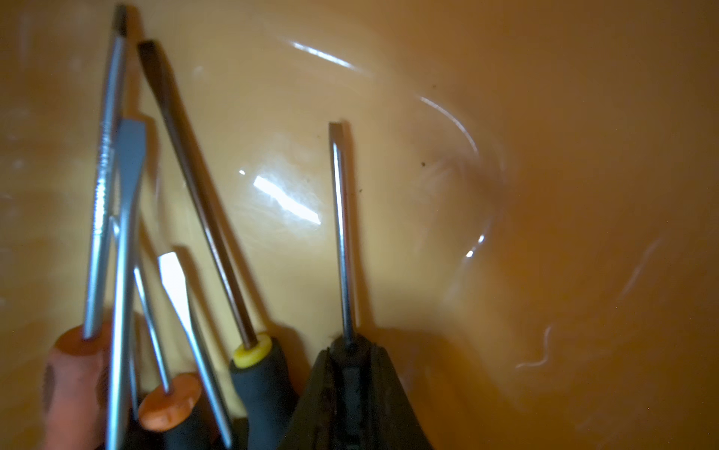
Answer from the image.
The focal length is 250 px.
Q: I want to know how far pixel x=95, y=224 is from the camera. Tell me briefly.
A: I'd estimate 3.2 inches.
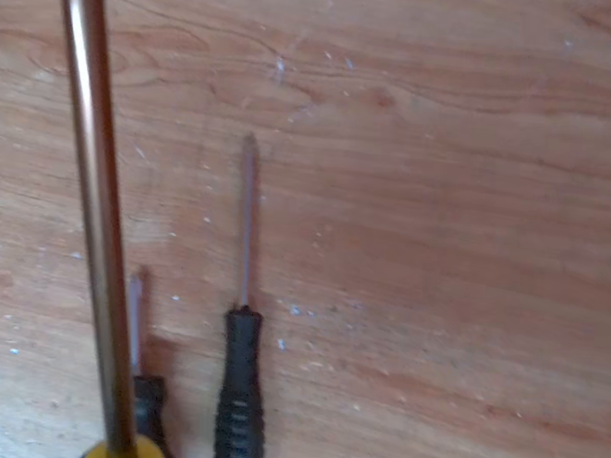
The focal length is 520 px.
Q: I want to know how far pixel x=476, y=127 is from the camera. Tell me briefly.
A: I'd estimate 10.3 inches.
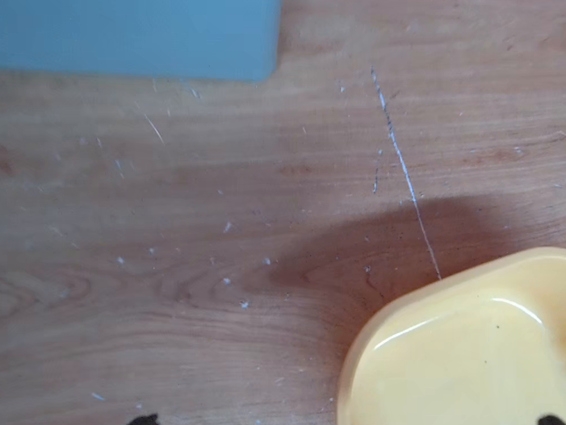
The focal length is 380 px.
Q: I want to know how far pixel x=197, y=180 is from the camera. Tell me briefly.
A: I'd estimate 10.2 inches.
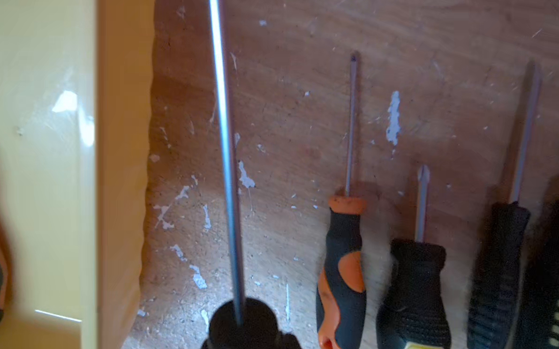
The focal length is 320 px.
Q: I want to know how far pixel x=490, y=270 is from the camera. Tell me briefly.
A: I'd estimate 6.7 inches.
